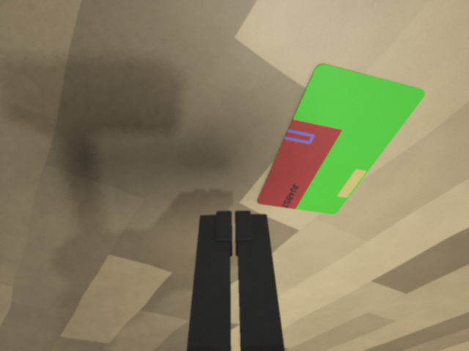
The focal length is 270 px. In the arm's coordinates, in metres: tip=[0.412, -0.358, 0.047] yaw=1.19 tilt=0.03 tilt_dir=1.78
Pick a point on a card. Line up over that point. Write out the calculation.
Card: pixel (335, 138)
Going straight down, the gripper lands at: (231, 172)
Error right in the image: about 0.052 m
Error up in the image: about 0.020 m
Image right, in the arm's axes = (cos(yaw), sin(yaw)) = (cos(1.19), sin(1.19)) = (0.372, 0.928)
Image up, in the arm's axes = (-sin(yaw), cos(yaw)) = (-0.928, 0.372)
Move = error right * image right + error up * image up = 0.052 * (0.372, 0.928) + 0.020 * (-0.928, 0.372) = (0.001, 0.056) m
Target = tip + move = (0.412, -0.358) + (0.001, 0.056) = (0.413, -0.302) m
Length of the move = sqrt(0.001^2 + 0.056^2) = 0.056 m
Lined up already (within 0.02 m)? 0.056 >= 0.02, so no
